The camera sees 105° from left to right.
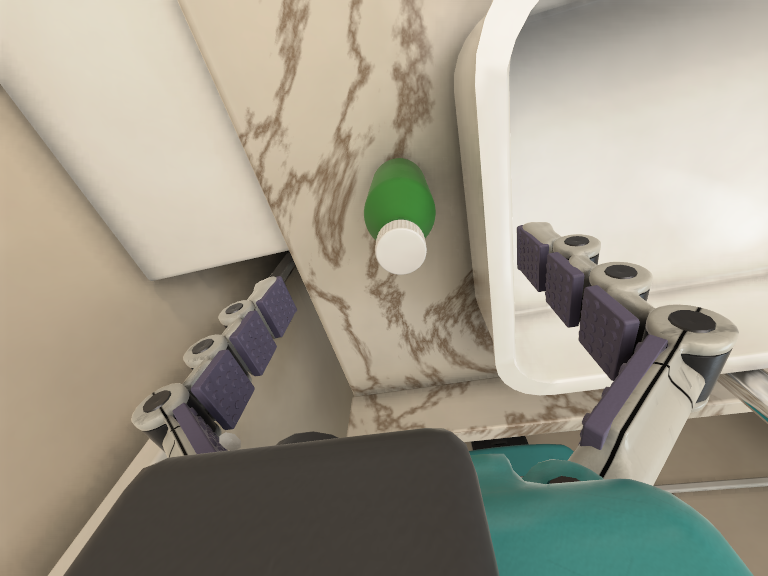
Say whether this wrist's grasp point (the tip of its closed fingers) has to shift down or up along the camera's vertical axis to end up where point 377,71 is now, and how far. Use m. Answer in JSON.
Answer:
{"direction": "up", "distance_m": 0.198}

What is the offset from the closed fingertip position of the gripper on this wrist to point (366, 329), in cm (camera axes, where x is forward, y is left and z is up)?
(29.8, 3.3, -7.1)

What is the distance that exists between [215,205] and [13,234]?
0.187 meters

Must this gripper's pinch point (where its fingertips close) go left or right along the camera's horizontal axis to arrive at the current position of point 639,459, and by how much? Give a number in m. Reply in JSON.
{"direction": "right", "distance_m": 0.040}

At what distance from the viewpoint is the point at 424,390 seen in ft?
1.639

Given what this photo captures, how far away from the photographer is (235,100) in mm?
298

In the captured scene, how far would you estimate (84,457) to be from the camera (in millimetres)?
324

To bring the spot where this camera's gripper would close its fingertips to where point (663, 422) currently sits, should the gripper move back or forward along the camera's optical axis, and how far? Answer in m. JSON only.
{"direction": "back", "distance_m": 0.091}

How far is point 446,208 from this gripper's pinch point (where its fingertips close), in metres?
0.226

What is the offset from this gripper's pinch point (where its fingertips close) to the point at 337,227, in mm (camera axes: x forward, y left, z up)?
(215, 64, 66)

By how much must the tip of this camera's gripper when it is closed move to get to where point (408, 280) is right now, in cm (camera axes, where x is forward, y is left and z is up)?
(25.1, -2.7, 0.2)

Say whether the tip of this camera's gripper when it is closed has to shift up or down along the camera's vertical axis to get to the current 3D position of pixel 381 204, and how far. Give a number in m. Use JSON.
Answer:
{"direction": "up", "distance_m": 0.053}

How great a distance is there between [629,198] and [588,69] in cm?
14.1

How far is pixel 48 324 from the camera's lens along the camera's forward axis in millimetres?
316

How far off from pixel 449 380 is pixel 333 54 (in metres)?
0.463

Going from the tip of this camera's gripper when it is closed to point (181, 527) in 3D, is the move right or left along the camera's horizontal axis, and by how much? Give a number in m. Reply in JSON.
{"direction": "left", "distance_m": 0.021}

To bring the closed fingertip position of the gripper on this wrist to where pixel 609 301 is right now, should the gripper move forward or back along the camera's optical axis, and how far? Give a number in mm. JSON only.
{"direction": "back", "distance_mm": 69}

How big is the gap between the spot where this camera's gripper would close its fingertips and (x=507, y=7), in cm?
15.5

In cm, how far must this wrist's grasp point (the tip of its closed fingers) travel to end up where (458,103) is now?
21.3

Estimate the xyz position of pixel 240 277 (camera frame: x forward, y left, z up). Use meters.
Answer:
(0.652, 0.317, 0.023)
